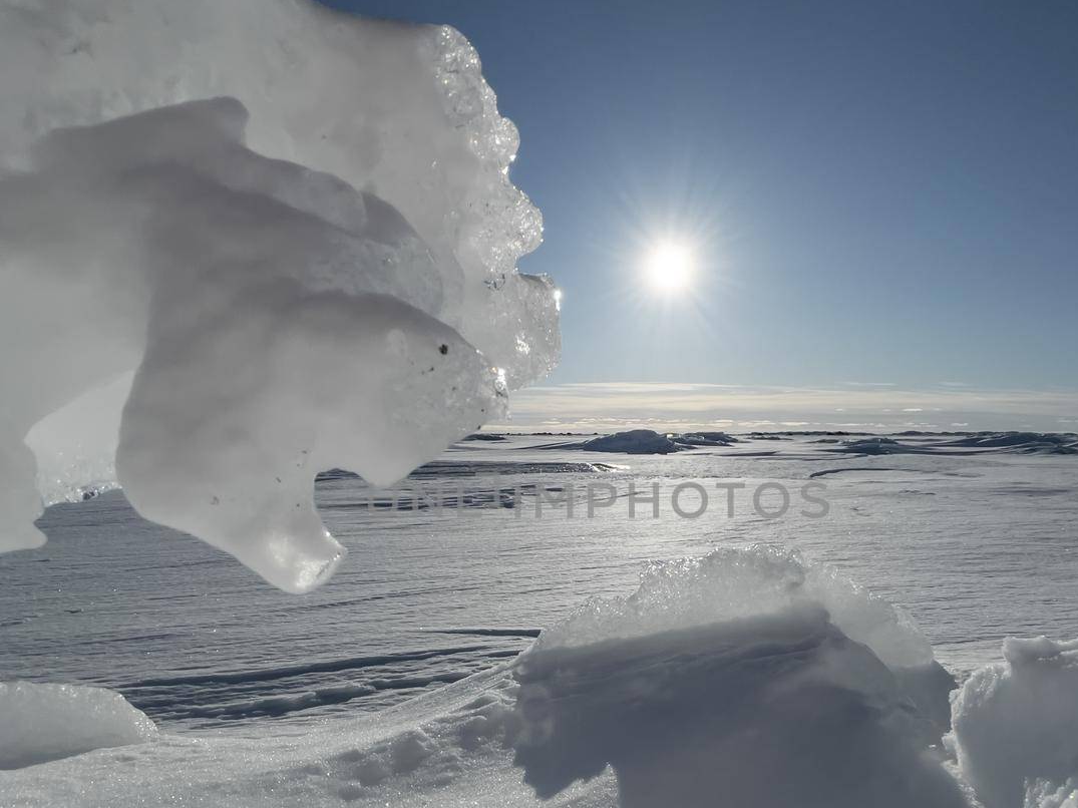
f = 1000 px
Which one is closer to the lens, the ice chunk seen at (746, 599) or the spot at (1033, 702), in this image? -> spot at (1033, 702)
Does the camera see the spot at (990, 800) at a greater distance than the spot at (237, 75)? Write 1 for yes and 0 for no. -> 1
Depth to the spot at (1001, 725), please. (Unit: centimetres) Leave out the unit. -> 94.1
Estimate the true distance between the ice chunk seen at (746, 599) and the spot at (237, 75). (Unit: centimetres) Leave out the unit. -> 86.0
